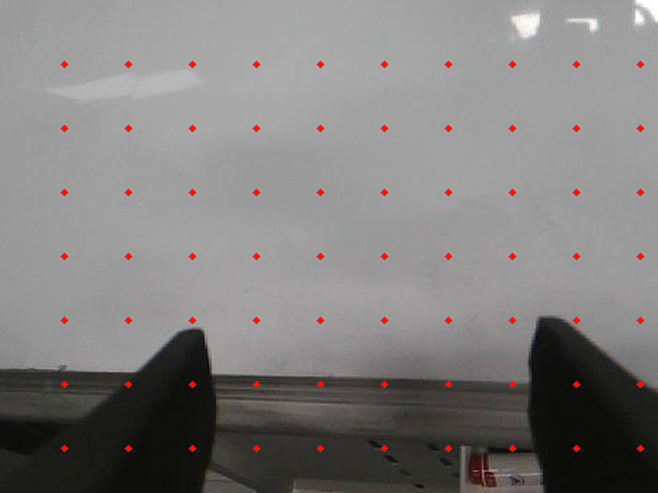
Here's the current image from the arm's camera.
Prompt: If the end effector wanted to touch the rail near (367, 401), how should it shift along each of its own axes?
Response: Left: 0.1 centimetres / down: 6.9 centimetres / forward: 8.3 centimetres.

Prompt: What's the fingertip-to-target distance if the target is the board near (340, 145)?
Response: 9.2 centimetres.

